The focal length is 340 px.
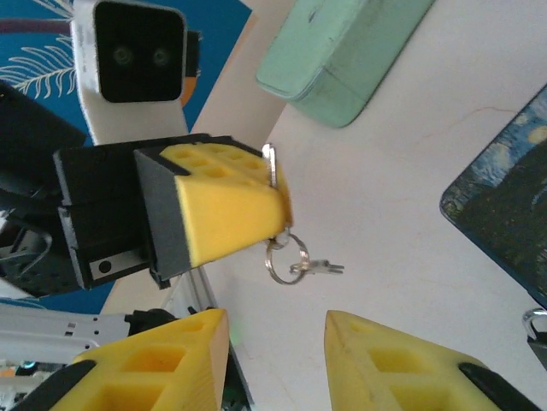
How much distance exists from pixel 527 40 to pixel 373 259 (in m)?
0.245

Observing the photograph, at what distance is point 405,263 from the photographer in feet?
1.036

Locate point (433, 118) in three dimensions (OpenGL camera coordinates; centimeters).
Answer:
(17.3, 9.1, -35.4)

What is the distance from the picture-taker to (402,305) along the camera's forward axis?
302 millimetres

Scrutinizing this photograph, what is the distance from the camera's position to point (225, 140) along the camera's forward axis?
0.554 ft

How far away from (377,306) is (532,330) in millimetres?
142

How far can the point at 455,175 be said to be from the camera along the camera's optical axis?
307 millimetres

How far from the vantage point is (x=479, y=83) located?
324mm

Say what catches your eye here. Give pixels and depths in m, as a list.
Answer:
- key (270,163): 0.136 m

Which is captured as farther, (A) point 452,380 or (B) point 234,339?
(B) point 234,339

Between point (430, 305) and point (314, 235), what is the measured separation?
18.5cm

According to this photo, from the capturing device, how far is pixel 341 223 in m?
0.410

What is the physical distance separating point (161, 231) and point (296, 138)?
1.543 ft

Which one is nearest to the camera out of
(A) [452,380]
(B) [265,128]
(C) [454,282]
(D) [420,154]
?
(A) [452,380]

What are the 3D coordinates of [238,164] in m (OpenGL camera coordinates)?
(-0.014, 0.016, -0.139)

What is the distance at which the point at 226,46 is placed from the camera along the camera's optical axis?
65.2 centimetres

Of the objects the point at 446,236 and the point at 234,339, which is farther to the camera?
the point at 234,339

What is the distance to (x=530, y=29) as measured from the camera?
0.302 m
